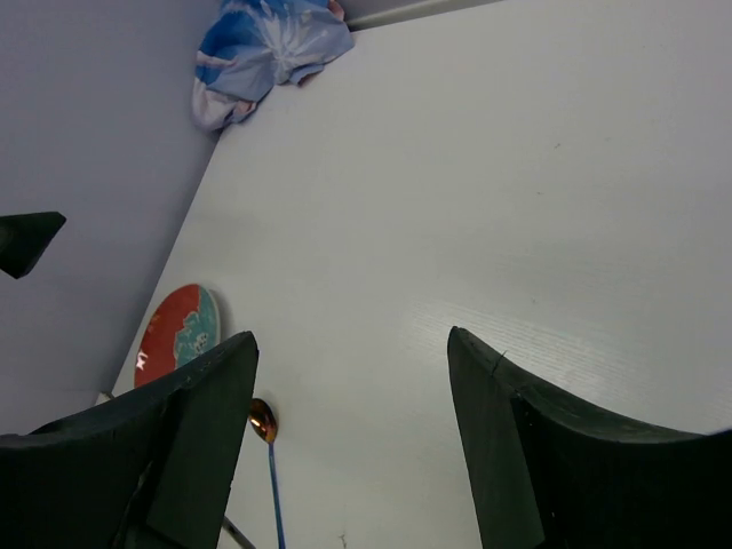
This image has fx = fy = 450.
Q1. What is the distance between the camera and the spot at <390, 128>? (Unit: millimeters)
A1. approx. 576 mm

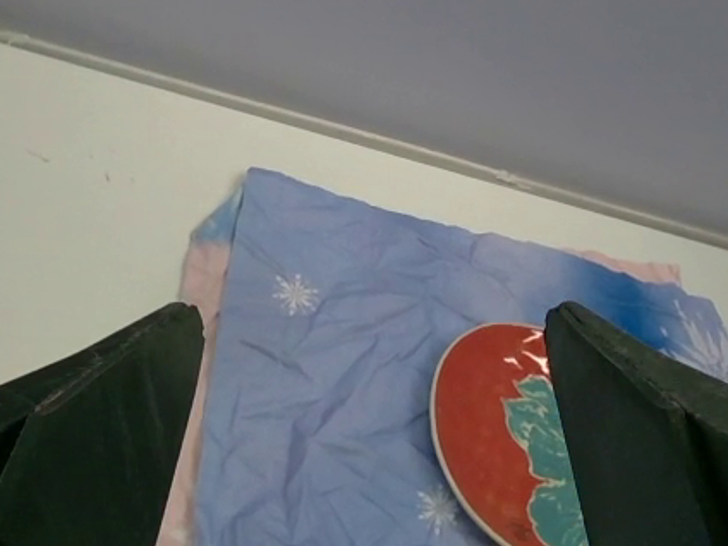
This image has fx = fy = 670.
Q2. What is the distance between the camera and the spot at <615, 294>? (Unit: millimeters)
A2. approx. 704 mm

